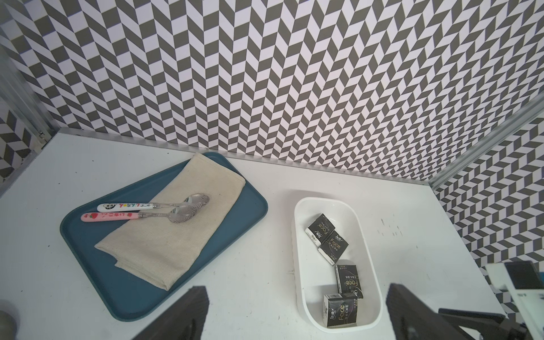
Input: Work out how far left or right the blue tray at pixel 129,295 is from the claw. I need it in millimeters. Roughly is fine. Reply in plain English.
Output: Relative to the jaws, the side-to-side position of the blue tray at pixel 129,295 is 249 mm to the left.
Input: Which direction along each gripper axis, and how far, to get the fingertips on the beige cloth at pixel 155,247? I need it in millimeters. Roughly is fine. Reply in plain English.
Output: In the end effector's own frame, reaching the beige cloth at pixel 155,247 takes a move of 232 mm to the left, 179 mm down and 194 mm forward.
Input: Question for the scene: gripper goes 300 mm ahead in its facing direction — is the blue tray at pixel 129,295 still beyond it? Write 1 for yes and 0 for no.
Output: 0
